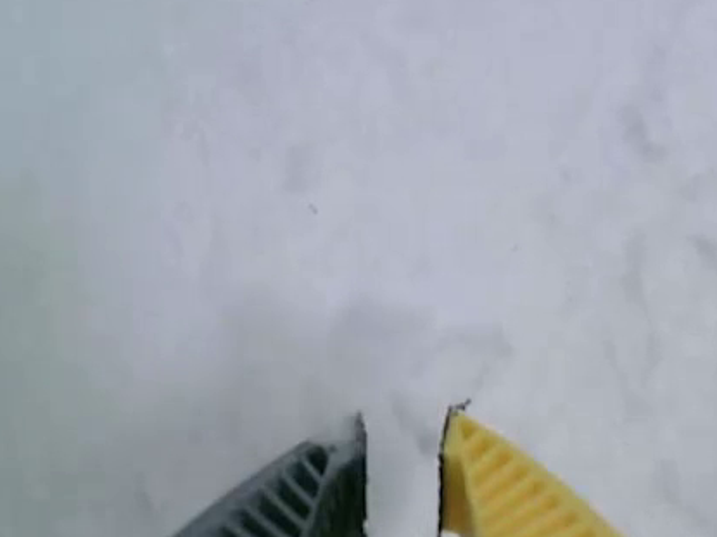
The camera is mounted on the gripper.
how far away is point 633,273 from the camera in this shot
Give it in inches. About 6 inches from the camera.
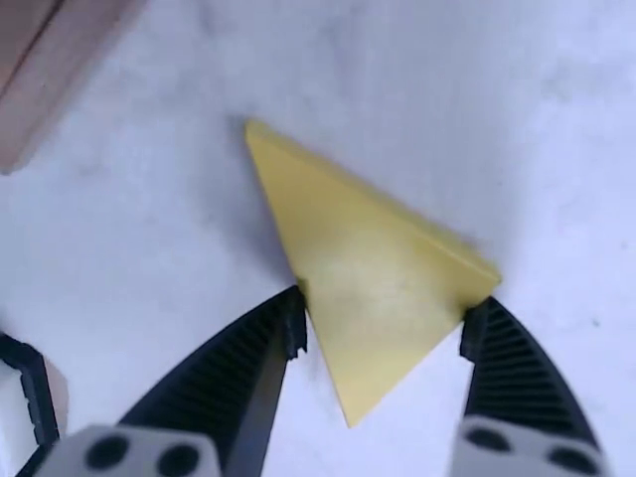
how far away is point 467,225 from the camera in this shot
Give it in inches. About 4 inches from the camera.
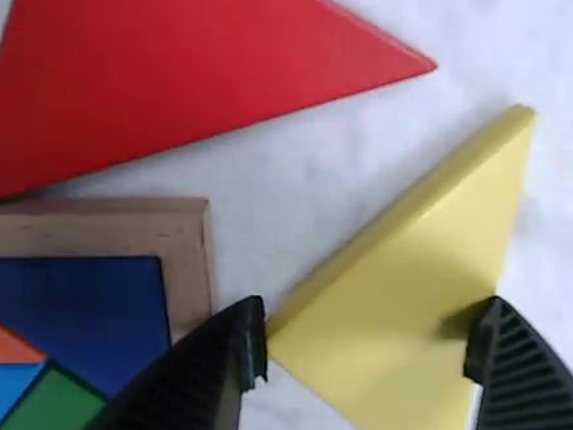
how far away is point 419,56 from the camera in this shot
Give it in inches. About 4 inches from the camera.
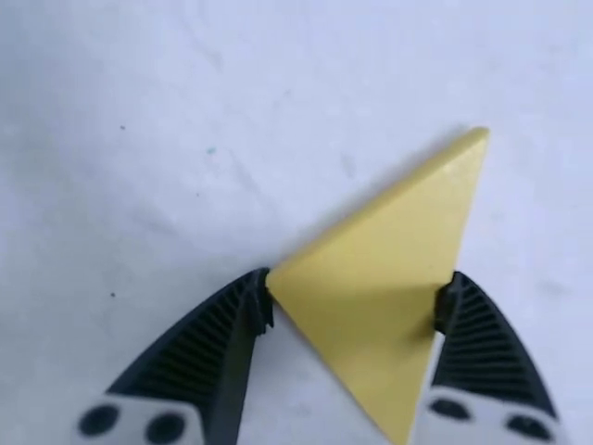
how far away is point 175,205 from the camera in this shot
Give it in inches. About 5 inches from the camera.
